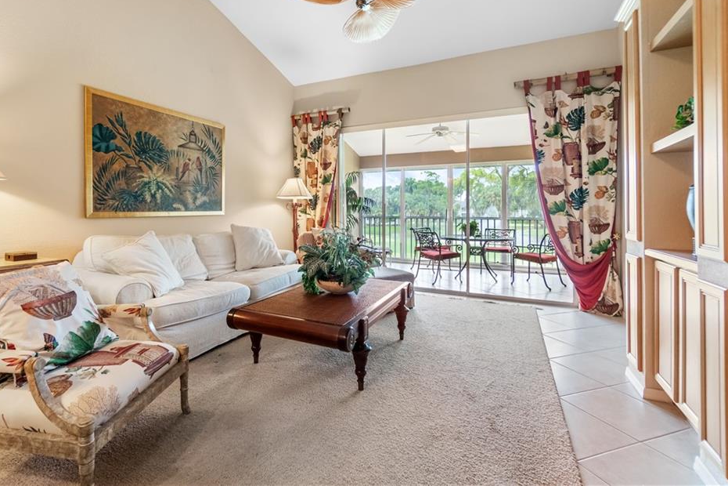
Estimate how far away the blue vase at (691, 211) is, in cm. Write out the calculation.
Endpoints: (693, 185), (693, 232)
True span ≈ 22.9 cm
Span in the image = 232 - 185 = 47 px
Focal length ≈ 340 px
Distance = focal length * true span / span in the image = 340 * 22.9 / 47 = 165.7 cm
